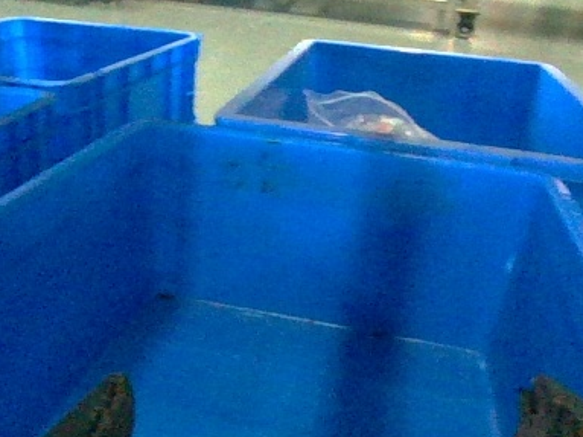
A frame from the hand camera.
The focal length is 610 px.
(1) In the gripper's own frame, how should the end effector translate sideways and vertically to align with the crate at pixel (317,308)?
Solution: right: 31 mm, down: 225 mm
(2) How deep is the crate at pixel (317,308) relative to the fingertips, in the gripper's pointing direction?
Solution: 355 mm
